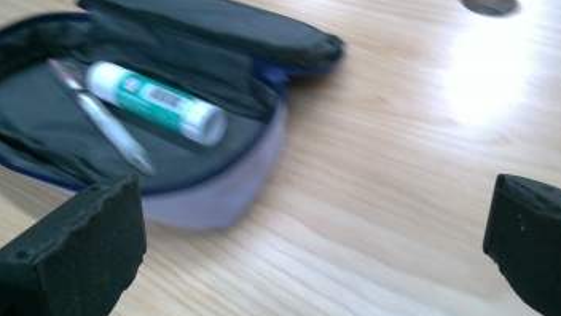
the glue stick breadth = 2cm
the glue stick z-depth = 21cm
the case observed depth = 24cm
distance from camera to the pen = 23cm
